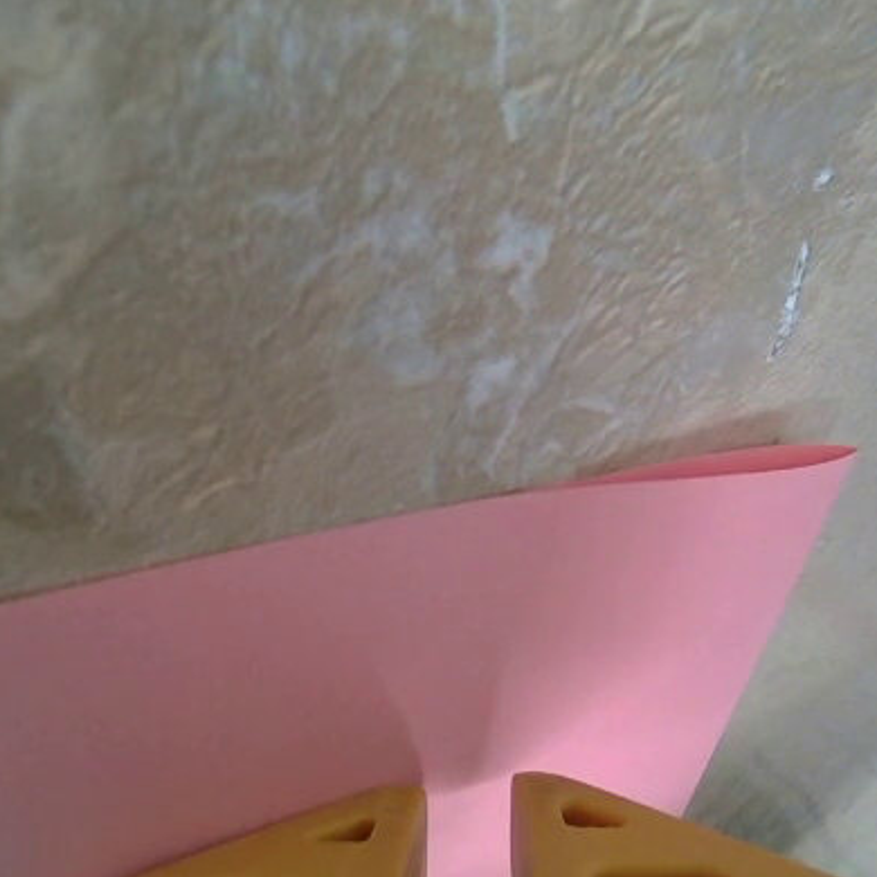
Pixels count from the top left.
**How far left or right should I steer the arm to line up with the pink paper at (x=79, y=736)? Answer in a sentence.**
The side offset from the fingertips to the pink paper works out to 27 mm to the left.

